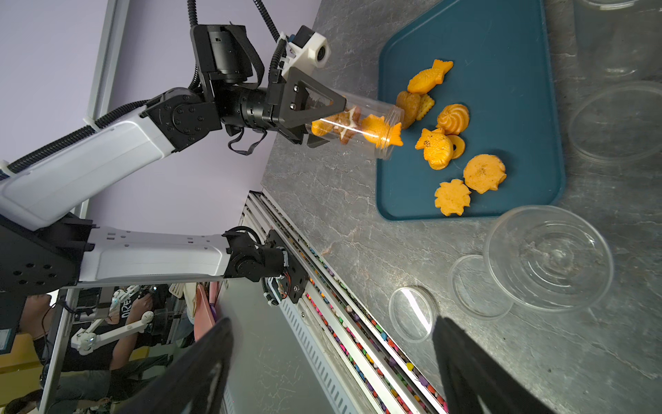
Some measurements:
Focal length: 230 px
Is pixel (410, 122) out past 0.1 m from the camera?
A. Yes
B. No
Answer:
A.
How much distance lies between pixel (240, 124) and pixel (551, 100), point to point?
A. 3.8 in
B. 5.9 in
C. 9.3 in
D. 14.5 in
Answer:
D.
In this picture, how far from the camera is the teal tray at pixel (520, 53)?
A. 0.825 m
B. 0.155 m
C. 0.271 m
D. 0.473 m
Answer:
C.
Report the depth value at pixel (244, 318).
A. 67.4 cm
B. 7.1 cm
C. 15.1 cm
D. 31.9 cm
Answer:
A.
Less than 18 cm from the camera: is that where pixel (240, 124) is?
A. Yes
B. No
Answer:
B.
